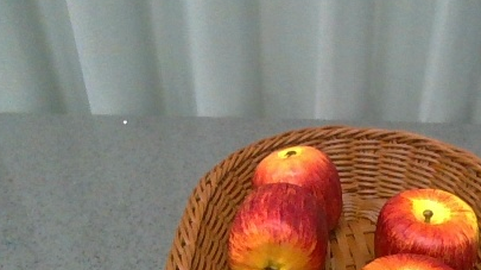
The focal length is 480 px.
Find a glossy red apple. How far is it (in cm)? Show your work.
Pixel: (423, 220)
Opposite edges: (379, 215), (477, 240)
Apparent span = sqrt((477 - 379)^2 + (240 - 215)^2) = 101 px
Physical span ≈ 6.2 cm
Depth = focal length * physical span / apparent span = 480 * 6.2 / 101 = 29.5 cm
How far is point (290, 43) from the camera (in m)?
0.613
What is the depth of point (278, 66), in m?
0.633
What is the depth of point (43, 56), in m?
0.635
